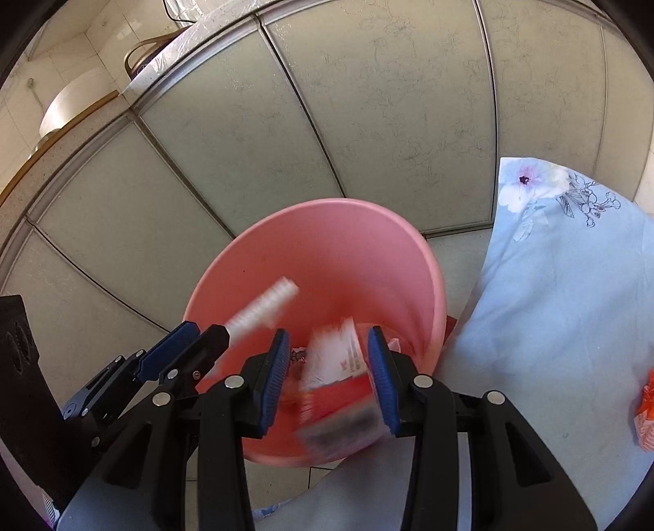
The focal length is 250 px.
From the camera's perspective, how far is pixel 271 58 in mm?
333

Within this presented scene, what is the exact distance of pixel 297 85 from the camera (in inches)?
15.11

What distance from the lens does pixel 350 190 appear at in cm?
59.2

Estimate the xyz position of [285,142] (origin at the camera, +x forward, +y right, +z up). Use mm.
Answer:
(490, -91, 275)

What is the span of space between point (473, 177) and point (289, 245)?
0.51 meters

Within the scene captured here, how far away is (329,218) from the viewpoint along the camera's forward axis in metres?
0.24

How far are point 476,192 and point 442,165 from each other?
0.13 meters

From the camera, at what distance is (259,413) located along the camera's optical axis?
0.07m

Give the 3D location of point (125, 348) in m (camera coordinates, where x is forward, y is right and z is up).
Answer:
(0.360, -0.400, -0.156)

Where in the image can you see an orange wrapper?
[645,413]

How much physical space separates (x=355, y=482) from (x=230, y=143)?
607 mm

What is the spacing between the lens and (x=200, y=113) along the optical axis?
0.42 meters

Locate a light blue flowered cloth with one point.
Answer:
[563, 286]

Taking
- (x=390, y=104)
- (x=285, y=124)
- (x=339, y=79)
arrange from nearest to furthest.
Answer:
(x=339, y=79), (x=390, y=104), (x=285, y=124)

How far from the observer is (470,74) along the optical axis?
313mm

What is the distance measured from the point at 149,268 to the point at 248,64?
0.47 metres

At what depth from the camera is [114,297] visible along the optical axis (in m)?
0.36

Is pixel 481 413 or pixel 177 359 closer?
pixel 481 413

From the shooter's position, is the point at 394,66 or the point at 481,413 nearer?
the point at 481,413
